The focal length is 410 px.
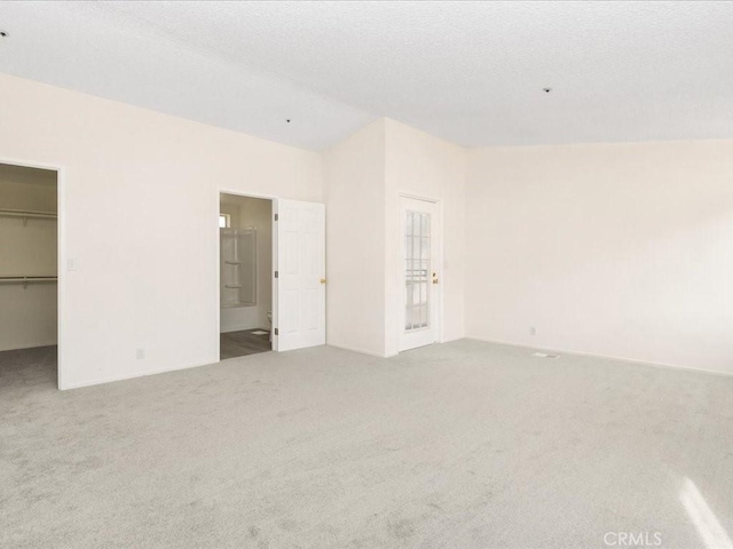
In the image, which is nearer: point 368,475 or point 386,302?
point 368,475

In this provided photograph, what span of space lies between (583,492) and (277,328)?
4.01 meters

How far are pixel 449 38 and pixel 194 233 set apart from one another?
329 centimetres

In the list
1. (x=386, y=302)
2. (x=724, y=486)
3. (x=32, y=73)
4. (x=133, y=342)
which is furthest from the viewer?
(x=386, y=302)

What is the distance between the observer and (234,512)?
197cm

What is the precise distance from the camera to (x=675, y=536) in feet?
5.92

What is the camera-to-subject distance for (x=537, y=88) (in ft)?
11.8

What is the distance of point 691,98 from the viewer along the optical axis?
138 inches

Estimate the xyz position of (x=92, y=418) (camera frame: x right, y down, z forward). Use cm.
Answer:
(-208, 109, 313)

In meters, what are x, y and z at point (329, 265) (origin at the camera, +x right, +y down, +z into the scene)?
(-0.53, -0.12, 5.88)

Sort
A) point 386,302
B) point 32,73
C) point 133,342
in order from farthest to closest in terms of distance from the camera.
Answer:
point 386,302
point 133,342
point 32,73

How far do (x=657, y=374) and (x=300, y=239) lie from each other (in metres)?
4.46

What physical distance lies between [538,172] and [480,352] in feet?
8.46

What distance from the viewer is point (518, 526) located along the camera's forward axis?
187 centimetres

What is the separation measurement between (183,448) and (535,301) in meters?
4.69

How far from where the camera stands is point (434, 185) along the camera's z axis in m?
5.77

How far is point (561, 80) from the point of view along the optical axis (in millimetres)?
3402

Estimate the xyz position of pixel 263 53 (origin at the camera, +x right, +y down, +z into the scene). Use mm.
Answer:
(-814, -1760, 3281)

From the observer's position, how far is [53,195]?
240 inches

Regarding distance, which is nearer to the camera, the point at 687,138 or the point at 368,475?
the point at 368,475

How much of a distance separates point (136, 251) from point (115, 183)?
69cm

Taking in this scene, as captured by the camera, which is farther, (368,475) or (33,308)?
(33,308)

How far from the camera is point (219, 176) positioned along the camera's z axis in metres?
4.83
